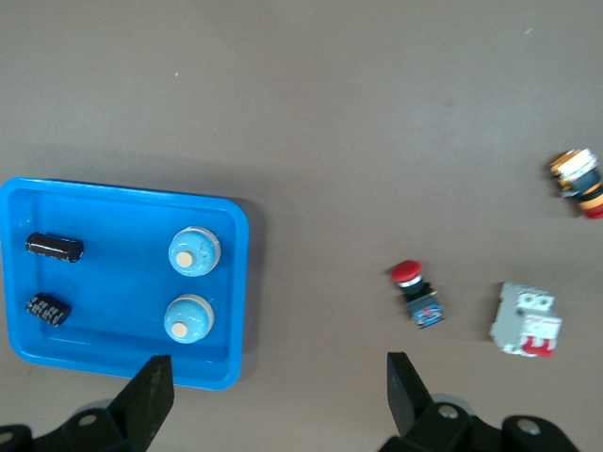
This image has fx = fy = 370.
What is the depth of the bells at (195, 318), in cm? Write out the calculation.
Real size ≈ 6.3 cm
Edge pixels: (164, 318), (214, 318)
Apparent size = 214 - 164 = 50 px
Distance = focal length · real size / apparent size = 370 · 6.3 / 50 = 46.6 cm
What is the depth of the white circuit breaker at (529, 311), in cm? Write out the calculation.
Real size ≈ 8.1 cm
Edge pixels: (519, 354), (535, 287)
Apparent size = √((535 - 519)² + (354 - 287)²) = 69 px
Distance = focal length · real size / apparent size = 370 · 8.1 / 69 = 43.4 cm
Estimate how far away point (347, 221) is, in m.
0.459
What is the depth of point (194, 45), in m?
0.432
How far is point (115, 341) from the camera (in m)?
0.525
